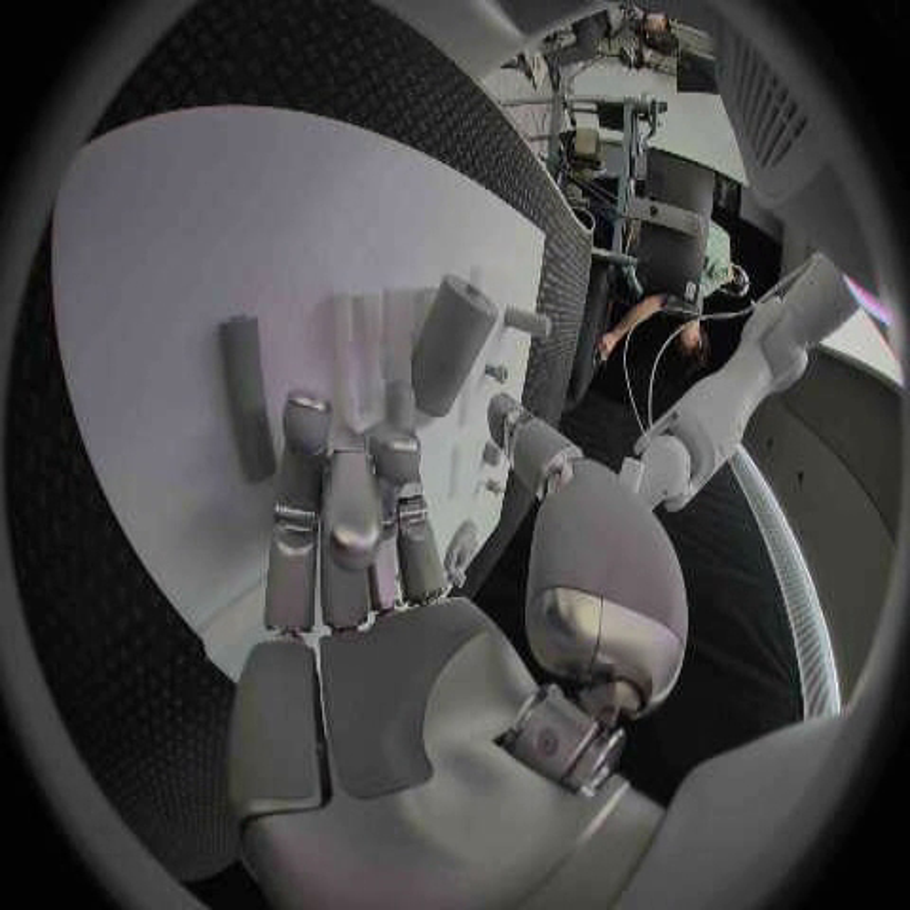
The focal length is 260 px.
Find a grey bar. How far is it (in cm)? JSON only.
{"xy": [243, 397], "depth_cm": 8.2}
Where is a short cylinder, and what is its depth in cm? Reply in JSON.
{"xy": [454, 342], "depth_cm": 12.9}
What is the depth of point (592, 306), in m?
1.211
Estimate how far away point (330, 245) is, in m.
0.091
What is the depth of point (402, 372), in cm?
15.1
